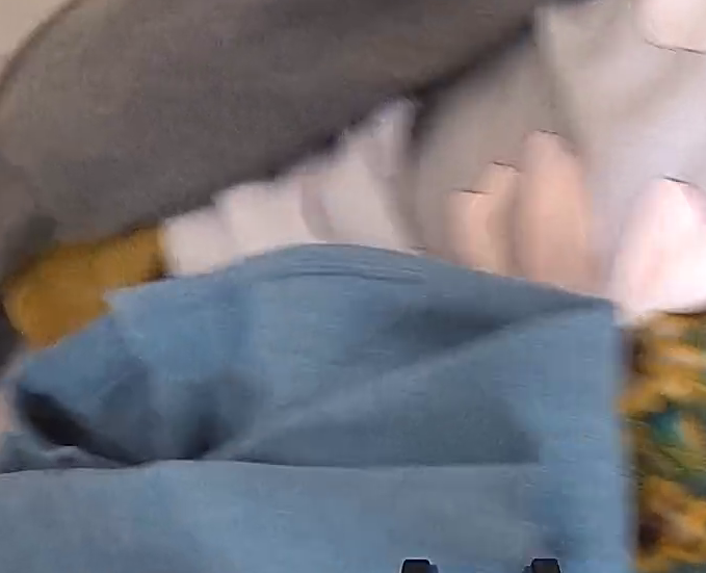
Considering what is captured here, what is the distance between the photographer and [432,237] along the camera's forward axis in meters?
0.213

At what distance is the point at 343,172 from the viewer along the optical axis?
22.1cm

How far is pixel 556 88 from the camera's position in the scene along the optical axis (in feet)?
0.705

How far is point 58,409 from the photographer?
0.258 m

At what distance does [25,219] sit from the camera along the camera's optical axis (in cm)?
23.9

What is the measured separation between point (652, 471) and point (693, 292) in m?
0.054

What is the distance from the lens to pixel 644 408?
0.588 ft

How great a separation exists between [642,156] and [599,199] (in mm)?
19

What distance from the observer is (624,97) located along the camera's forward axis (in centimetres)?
19.0

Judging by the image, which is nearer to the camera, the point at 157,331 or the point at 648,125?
the point at 648,125

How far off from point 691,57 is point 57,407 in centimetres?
28.0

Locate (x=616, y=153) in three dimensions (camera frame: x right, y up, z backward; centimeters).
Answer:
(7.9, 4.4, -18.4)

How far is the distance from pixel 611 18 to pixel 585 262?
102mm

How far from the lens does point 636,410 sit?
7.10 inches

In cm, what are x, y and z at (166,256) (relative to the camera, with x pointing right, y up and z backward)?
(-7.0, 1.3, -23.5)

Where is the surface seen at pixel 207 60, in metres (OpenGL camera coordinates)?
(-0.055, 0.084, -0.223)

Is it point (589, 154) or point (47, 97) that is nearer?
point (589, 154)

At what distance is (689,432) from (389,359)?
0.093 m

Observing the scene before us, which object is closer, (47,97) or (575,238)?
(575,238)

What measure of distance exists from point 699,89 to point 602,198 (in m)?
0.049

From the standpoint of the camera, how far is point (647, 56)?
191mm
